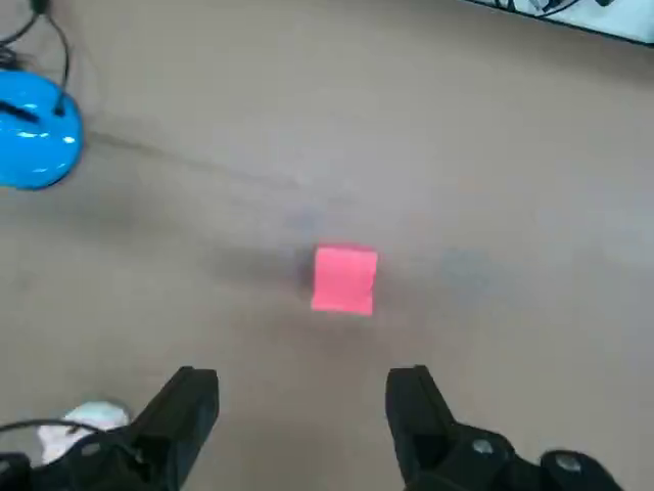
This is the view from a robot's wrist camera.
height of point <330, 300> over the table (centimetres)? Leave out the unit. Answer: 12.1
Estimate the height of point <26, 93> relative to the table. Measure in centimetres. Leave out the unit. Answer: 1.7
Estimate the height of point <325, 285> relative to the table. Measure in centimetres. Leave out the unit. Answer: 12.1
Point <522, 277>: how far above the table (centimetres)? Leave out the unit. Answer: 0.0
